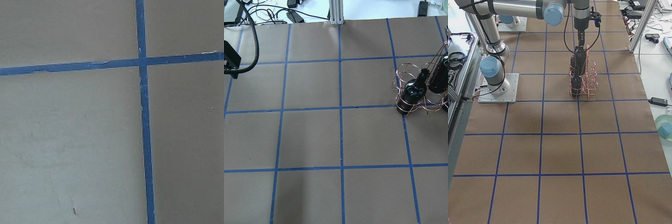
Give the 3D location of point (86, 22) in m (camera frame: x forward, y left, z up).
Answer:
(0.511, 0.033, 0.115)

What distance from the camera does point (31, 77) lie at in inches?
20.41

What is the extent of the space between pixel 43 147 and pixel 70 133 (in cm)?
4.2

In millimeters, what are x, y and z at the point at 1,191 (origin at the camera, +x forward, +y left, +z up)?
(535, 151, -109)

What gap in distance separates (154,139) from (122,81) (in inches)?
3.44

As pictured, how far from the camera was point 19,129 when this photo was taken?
526 millimetres

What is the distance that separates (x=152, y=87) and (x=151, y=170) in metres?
0.110

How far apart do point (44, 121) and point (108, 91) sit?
94 millimetres

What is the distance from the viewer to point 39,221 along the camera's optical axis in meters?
0.539

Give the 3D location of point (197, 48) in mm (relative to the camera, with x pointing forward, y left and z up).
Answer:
(514, -110, 81)

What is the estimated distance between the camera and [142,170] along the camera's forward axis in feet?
1.741

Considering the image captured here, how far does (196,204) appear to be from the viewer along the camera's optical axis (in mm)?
535

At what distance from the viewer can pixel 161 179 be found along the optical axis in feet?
1.745

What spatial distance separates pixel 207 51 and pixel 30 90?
0.769ft

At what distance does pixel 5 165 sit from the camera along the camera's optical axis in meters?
0.531

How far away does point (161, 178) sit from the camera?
532 mm

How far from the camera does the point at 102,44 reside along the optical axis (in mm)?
514

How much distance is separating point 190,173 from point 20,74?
262mm
